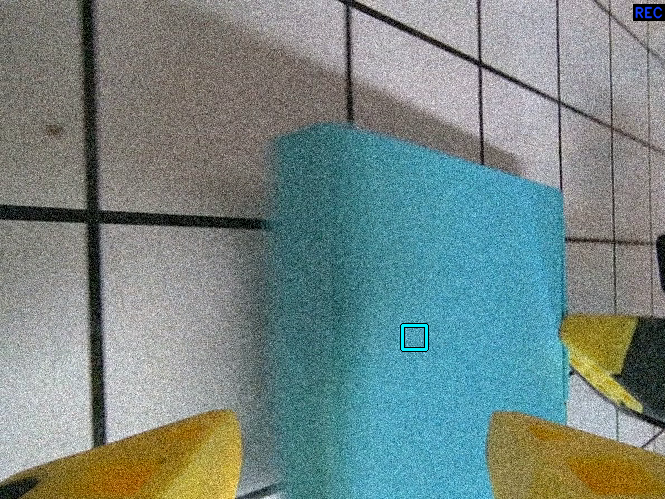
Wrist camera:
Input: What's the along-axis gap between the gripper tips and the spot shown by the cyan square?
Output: 6.4 cm
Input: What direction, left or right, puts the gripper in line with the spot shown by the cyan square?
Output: Right
